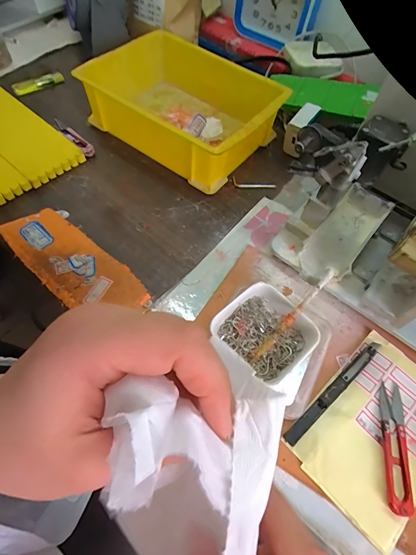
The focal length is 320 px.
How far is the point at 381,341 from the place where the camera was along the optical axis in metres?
0.33

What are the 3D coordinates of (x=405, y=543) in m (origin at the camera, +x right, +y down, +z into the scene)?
(0.155, 0.207, 0.253)

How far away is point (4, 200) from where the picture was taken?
15.91 inches

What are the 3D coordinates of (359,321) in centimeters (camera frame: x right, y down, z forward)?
(16.2, 4.7, 34.6)

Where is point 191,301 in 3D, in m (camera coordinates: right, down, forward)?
(-0.017, 0.025, 0.347)

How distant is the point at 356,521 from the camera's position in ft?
0.83

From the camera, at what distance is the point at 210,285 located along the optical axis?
1.184 feet

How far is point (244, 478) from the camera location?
0.398 feet

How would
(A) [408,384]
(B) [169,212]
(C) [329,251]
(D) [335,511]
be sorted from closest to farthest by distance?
(D) [335,511]
(A) [408,384]
(C) [329,251]
(B) [169,212]

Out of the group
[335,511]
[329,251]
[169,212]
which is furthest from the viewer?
[169,212]

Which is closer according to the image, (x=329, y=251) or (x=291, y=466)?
(x=291, y=466)

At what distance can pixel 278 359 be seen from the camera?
297 mm

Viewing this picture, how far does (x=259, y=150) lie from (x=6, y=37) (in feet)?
1.72

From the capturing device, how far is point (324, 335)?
0.33m

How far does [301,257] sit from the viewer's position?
0.36 metres

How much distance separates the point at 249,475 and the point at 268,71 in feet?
2.08

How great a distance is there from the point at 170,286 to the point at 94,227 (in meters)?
0.13

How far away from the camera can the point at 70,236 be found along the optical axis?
0.37 m

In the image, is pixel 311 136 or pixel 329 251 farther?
pixel 329 251

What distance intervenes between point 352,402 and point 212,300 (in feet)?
0.54

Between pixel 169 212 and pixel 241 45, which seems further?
pixel 241 45

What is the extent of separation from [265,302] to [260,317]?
19 millimetres

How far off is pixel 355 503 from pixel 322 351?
12.4 centimetres
